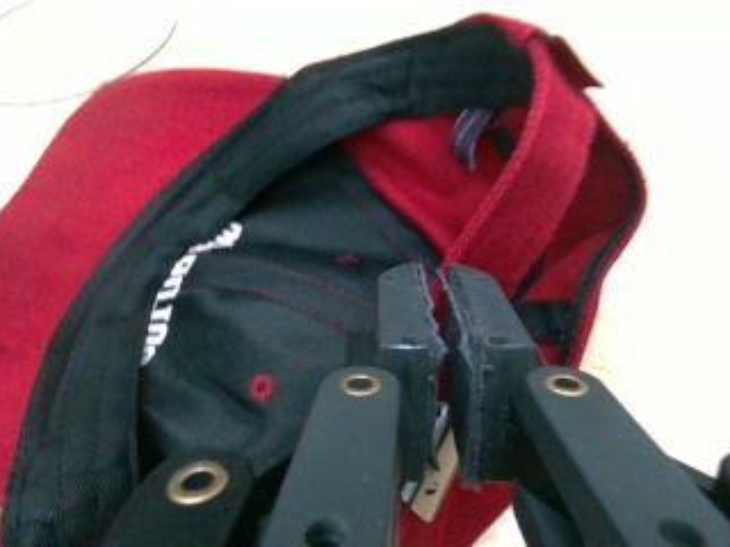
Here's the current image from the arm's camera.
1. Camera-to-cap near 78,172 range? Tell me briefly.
Looks like 23.0 cm.
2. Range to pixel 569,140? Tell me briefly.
12.8 cm, roughly.
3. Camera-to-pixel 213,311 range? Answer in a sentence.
It's about 17.4 cm away.
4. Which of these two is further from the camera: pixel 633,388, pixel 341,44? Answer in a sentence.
Pixel 341,44 is more distant.
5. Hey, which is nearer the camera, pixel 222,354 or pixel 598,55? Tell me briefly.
Going with pixel 222,354.
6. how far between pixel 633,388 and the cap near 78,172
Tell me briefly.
About 24.6 cm.
